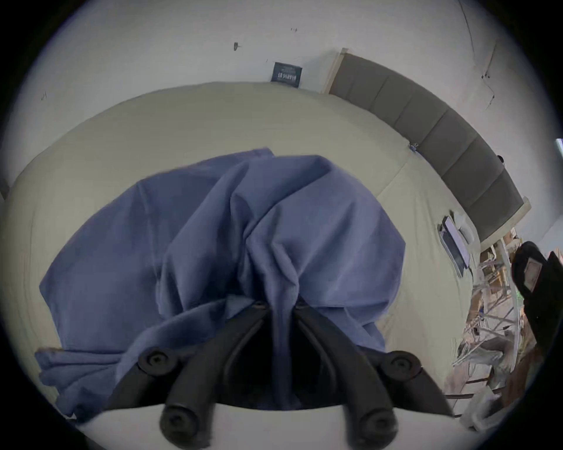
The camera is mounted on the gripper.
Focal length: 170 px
spatial distance the surface at <314, 324> to the surface at <409, 301>: 171 mm.
distance between the surface at <379, 194> and the surface at <211, 135>: 285 mm.
the surface at <314, 324> observed depth: 71 mm.
